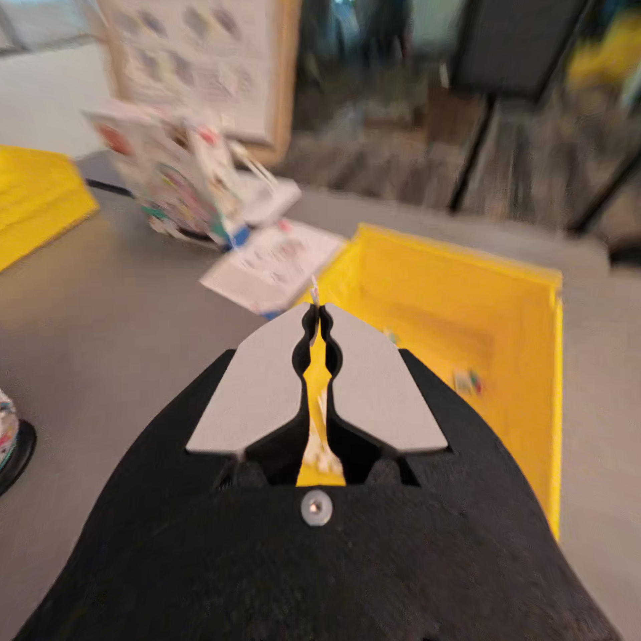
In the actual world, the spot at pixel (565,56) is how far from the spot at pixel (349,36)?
About 5025 mm apart.
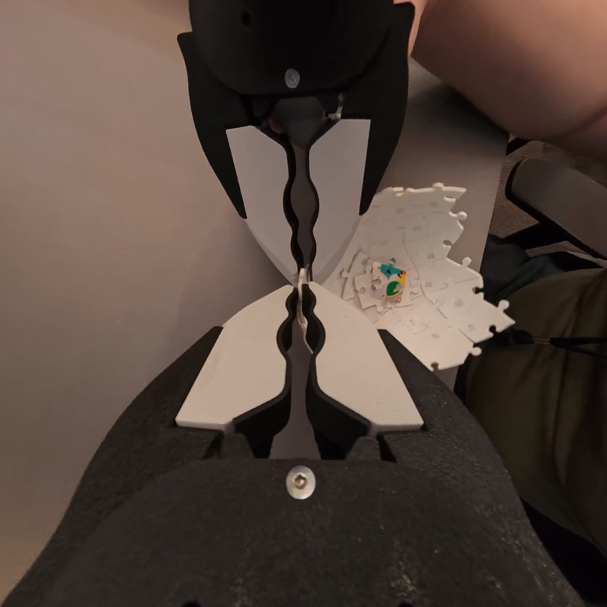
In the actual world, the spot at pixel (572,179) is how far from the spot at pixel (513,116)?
About 281 mm apart.
